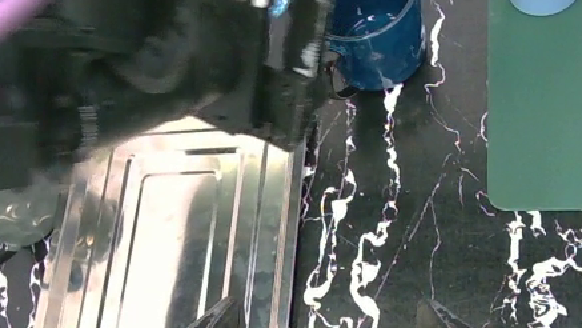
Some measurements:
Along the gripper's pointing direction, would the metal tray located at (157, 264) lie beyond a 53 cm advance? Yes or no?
no
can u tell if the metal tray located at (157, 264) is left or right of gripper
The metal tray located at (157, 264)? left.
